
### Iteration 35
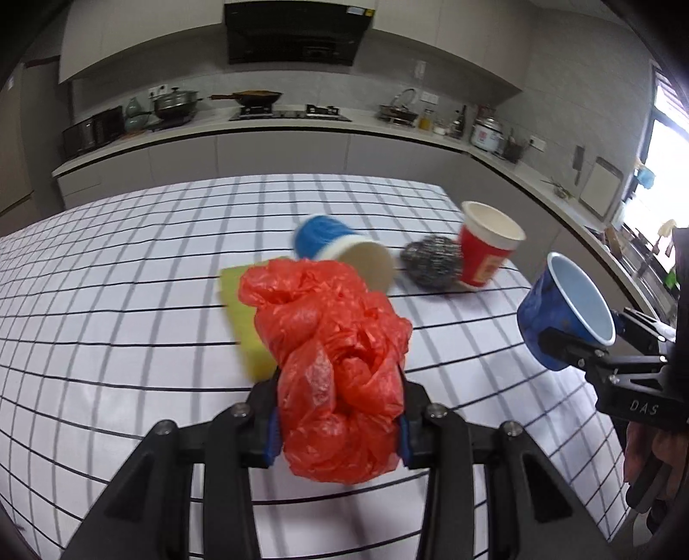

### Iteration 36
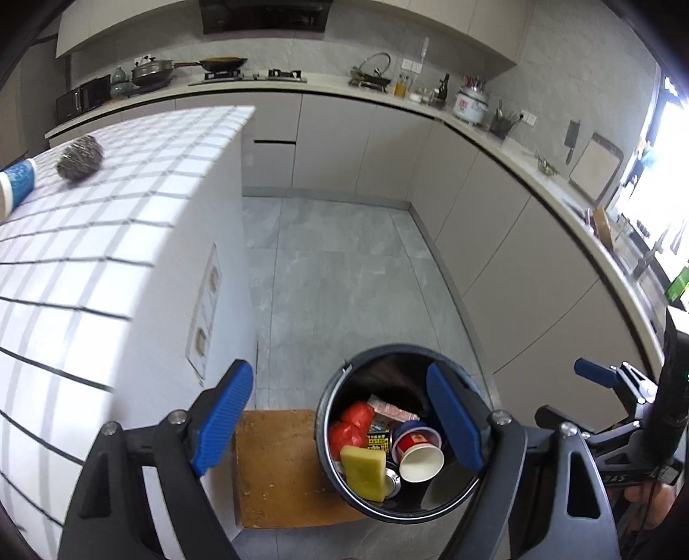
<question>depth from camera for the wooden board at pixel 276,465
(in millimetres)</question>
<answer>Around 419 millimetres.</answer>
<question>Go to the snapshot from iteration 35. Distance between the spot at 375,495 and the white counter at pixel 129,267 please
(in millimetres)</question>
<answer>approx 312 millimetres</answer>
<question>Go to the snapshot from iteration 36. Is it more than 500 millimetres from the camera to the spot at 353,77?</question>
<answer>yep</answer>
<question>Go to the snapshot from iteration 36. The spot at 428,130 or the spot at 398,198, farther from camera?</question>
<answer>It would be the spot at 398,198.</answer>
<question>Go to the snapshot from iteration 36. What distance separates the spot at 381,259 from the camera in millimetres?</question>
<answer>Somewhere near 1477 millimetres.</answer>
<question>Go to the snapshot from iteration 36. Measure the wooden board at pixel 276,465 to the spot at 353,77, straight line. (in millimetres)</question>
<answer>1992 millimetres</answer>
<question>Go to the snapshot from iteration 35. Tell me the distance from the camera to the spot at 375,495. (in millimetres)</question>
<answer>The spot at 375,495 sits about 123 millimetres away.</answer>
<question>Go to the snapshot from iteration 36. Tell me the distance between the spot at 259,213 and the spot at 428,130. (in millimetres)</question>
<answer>Around 1207 millimetres.</answer>
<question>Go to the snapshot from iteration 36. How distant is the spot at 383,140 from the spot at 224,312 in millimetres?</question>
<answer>About 1469 millimetres, straight-line.</answer>
